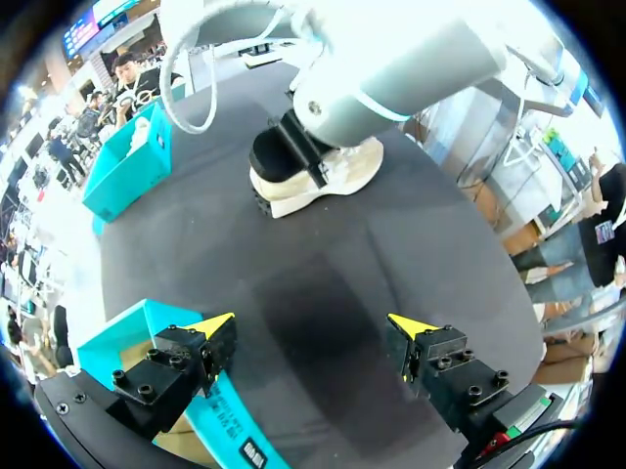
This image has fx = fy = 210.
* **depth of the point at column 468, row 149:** 56.9 centimetres
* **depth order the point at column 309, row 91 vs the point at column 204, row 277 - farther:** The point at column 204, row 277
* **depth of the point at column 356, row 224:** 38.3 centimetres
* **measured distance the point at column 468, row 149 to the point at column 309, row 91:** 77.0 centimetres
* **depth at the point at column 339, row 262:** 35.4 centimetres
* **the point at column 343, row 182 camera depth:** 38.4 centimetres
